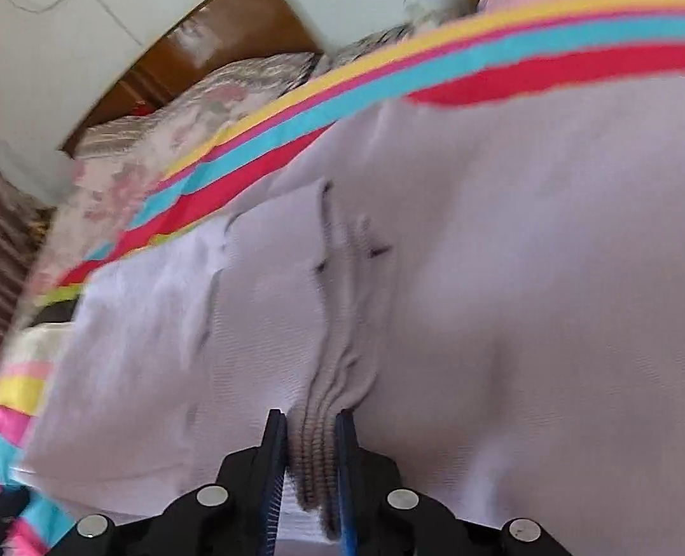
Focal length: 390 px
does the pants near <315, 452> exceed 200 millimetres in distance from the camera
no
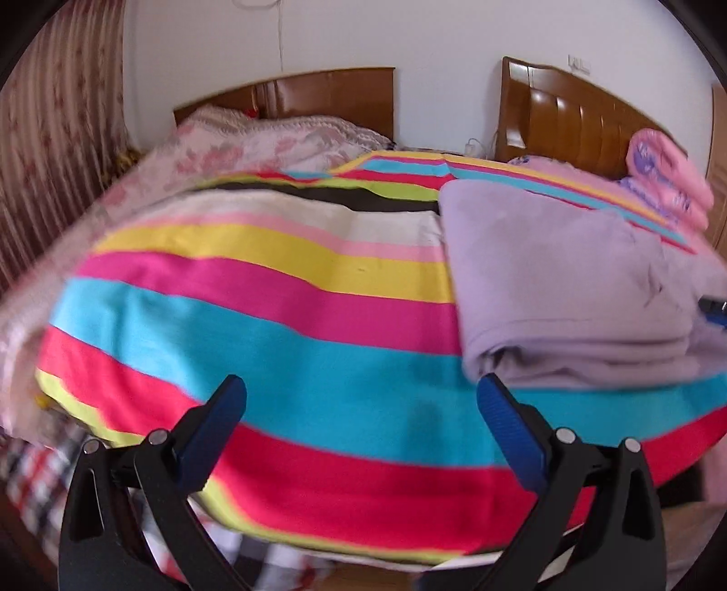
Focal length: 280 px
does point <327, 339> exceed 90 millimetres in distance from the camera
yes
